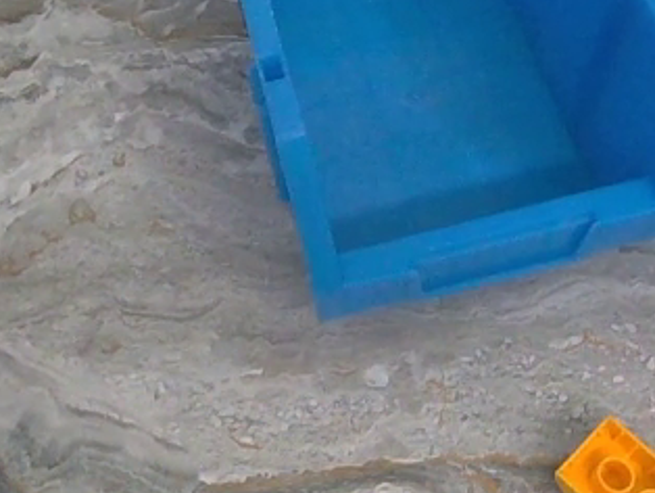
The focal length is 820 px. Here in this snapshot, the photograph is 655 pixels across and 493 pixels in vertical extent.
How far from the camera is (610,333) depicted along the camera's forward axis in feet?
1.181

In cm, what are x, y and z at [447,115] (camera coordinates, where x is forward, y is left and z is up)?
(40.9, -5.9, 6.5)

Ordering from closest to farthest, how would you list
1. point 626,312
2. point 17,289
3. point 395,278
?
point 395,278
point 626,312
point 17,289

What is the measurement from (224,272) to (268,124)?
0.341 feet

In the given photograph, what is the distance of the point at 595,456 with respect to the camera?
323mm

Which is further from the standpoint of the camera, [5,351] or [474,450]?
[5,351]

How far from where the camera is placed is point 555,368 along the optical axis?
0.355 meters

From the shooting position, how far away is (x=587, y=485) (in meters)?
0.320

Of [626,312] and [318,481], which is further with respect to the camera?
[626,312]

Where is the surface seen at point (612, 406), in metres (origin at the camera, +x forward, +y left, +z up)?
(0.347, -0.116, -0.065)

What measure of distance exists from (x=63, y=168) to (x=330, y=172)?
13.9cm

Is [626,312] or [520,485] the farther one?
[626,312]

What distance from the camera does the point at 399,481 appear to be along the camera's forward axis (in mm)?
340

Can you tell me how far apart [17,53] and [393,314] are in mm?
262

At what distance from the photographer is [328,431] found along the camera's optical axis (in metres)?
0.349

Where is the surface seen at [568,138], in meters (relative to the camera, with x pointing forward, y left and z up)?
(0.398, -0.115, 0.052)

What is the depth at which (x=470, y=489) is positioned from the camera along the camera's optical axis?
13.24 inches

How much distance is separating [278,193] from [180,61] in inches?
4.06

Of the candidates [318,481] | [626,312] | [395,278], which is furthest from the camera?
[626,312]

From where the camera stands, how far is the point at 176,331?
373mm

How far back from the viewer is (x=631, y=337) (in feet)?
1.176

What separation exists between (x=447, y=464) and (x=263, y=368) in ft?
0.284

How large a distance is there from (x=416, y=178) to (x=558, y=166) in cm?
6.7
